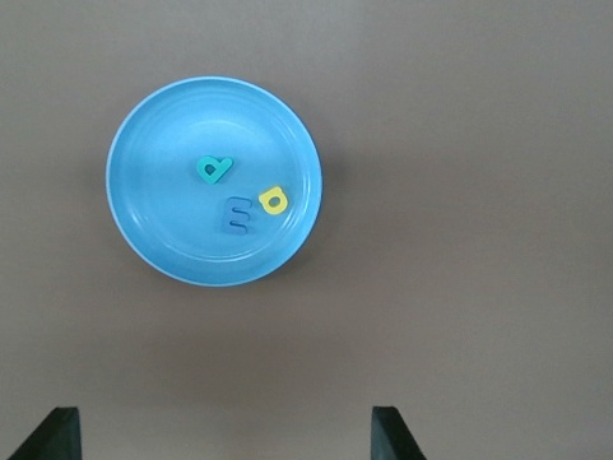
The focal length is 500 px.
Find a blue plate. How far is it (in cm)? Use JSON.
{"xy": [213, 177], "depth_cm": 46.8}
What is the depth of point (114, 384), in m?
0.55
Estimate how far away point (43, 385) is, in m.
0.55
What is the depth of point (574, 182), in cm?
48.7
